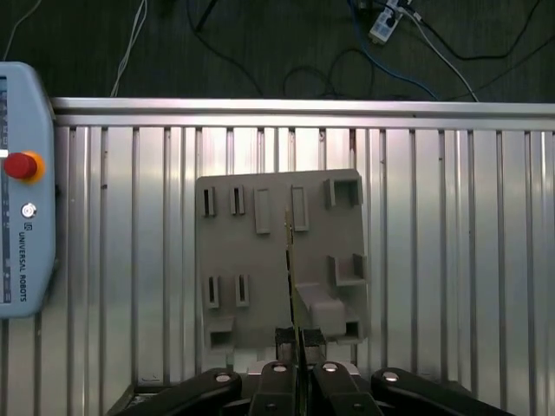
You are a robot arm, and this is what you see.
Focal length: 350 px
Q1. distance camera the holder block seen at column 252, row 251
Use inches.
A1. 16.9

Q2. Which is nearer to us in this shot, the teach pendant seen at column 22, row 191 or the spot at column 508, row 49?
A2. teach pendant seen at column 22, row 191

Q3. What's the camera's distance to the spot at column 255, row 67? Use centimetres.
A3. 129.9

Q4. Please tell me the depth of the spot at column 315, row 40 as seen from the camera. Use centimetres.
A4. 131.2

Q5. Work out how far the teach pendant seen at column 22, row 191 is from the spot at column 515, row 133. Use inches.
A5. 24.5

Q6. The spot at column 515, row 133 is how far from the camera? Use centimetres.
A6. 45.7

